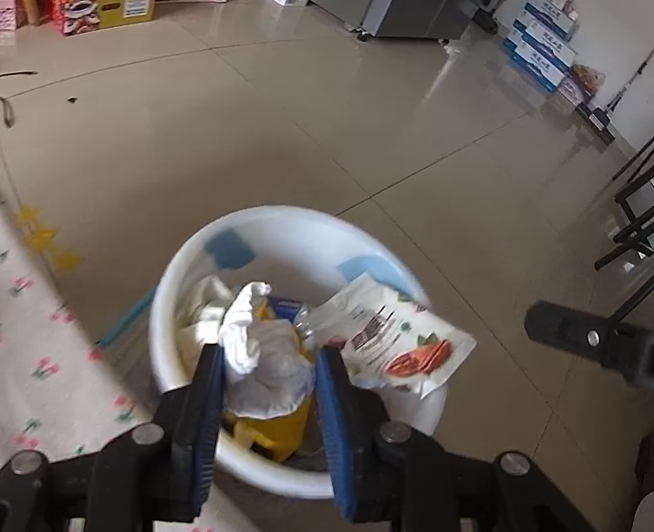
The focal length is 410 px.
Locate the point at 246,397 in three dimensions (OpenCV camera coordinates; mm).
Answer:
(-24, 40, 117)

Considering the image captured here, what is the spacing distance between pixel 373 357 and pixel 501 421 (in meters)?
0.536

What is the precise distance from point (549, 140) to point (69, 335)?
197.6cm

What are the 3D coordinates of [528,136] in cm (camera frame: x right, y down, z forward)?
(87.7, -53.4, 150.8)

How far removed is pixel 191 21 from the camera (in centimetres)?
99.3

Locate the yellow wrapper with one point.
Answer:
(274,422)

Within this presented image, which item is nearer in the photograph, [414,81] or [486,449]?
[486,449]

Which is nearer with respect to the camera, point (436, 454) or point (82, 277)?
point (436, 454)

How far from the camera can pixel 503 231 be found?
3.205 feet

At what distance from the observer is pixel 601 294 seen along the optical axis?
106.6 centimetres

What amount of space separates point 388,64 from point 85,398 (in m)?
1.419

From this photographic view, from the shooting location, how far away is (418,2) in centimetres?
130.2

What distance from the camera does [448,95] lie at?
135.6 cm

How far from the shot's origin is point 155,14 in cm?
95.4

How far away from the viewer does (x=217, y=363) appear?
0.108 meters

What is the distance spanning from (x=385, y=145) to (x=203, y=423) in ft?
3.146

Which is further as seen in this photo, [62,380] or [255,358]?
[62,380]

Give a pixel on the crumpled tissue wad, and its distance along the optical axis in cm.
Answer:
(261, 363), 12.0 cm

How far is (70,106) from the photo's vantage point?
64.2cm
